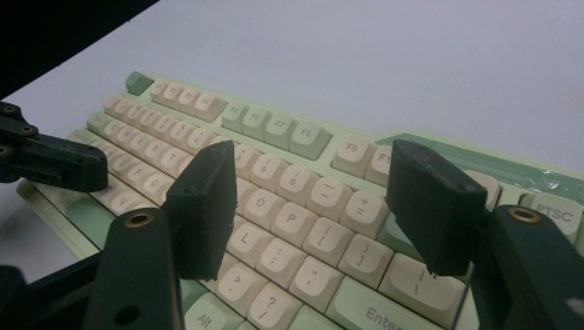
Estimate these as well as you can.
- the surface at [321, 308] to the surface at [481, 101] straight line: 6.9 inches.
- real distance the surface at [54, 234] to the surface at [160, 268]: 8.5 inches.
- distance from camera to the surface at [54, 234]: 8.4 inches.
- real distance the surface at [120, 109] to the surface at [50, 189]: 3.0 inches.
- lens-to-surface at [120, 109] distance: 9.3 inches.
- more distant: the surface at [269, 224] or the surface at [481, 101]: The surface at [481, 101].
